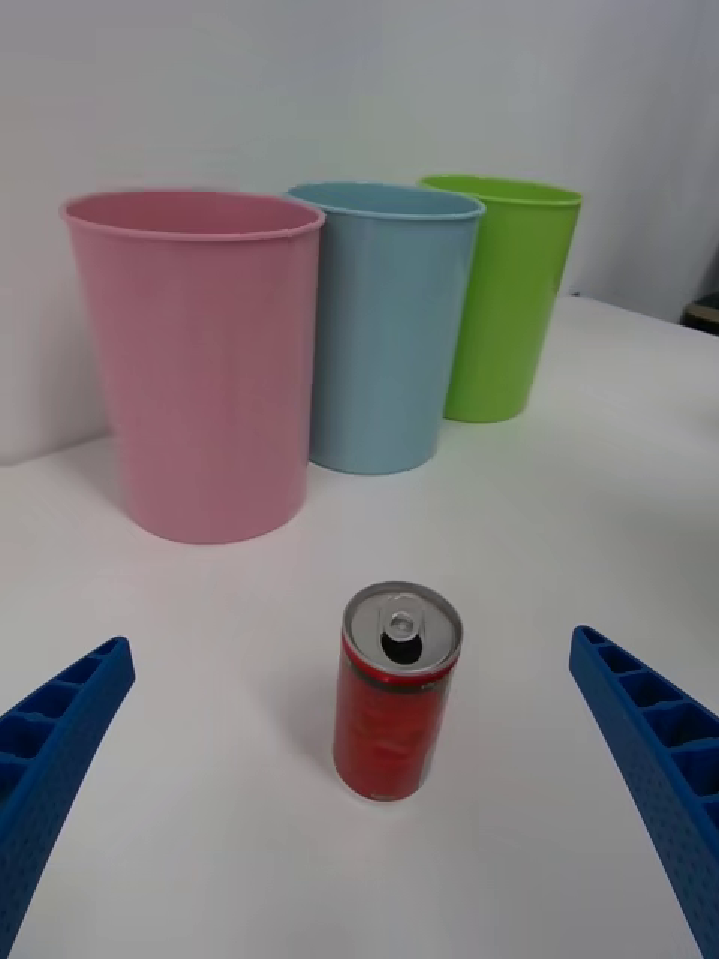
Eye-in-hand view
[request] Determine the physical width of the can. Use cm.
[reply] 4.8
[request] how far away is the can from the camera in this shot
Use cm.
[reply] 24.2
